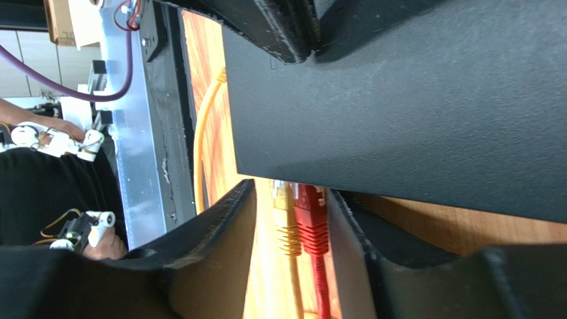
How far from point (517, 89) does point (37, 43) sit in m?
4.50

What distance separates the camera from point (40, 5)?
3490 mm

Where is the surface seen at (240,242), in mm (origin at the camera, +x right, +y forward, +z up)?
(-13, 108, -25)

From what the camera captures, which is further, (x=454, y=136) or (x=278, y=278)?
(x=278, y=278)

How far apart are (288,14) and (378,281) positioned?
65 millimetres

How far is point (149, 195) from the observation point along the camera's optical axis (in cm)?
50.5

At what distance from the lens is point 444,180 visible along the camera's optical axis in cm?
7.9

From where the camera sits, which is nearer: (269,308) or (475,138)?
(475,138)

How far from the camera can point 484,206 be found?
7.2 centimetres

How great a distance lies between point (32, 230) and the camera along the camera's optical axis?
80.2 cm

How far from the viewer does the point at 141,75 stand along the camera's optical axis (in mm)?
451

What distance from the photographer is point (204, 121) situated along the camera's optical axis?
0.26 metres

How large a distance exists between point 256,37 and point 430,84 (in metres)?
0.05

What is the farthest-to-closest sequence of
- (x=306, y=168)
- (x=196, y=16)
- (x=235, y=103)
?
(x=196, y=16) > (x=235, y=103) > (x=306, y=168)

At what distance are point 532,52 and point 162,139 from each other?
381mm

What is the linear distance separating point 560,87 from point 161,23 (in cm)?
35.0

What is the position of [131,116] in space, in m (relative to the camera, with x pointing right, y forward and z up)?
(-0.237, 0.550, 0.067)

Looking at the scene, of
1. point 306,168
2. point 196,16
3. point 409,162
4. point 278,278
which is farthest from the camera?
point 196,16

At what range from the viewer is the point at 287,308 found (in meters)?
0.21

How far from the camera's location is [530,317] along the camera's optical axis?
0.096 ft

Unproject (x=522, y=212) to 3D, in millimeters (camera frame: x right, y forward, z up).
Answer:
(46, 66, -10)

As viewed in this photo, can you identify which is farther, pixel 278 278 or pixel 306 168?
pixel 278 278

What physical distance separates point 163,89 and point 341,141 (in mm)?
310
